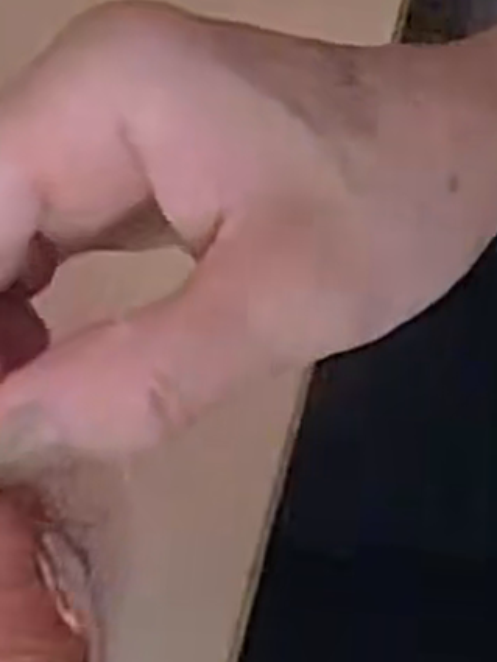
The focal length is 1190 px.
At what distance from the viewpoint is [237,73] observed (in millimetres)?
205

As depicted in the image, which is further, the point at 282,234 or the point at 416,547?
the point at 416,547

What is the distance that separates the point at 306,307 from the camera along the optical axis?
200 millimetres

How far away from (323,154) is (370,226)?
1.5cm

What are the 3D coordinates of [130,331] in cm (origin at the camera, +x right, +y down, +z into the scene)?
(-2.0, 0.0, 20.1)

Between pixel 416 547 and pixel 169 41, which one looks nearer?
pixel 169 41

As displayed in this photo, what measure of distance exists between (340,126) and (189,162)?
2.7 centimetres

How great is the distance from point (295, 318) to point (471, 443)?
0.267 metres

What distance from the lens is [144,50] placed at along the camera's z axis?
20.2 centimetres

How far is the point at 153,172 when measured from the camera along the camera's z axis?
20.7cm

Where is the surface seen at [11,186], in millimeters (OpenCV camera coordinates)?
(-40, -24, 203)

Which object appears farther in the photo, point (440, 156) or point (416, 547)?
point (416, 547)

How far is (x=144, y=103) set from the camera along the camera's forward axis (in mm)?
201

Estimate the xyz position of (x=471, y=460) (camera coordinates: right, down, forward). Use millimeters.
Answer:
(85, 49, 452)

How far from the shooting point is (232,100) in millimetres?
202

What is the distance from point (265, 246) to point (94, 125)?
0.035 metres

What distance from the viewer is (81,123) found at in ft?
0.659

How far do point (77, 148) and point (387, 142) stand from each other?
54 mm

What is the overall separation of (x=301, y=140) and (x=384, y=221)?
0.020m

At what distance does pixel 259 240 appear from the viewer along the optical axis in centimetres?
19.9

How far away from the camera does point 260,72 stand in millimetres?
208
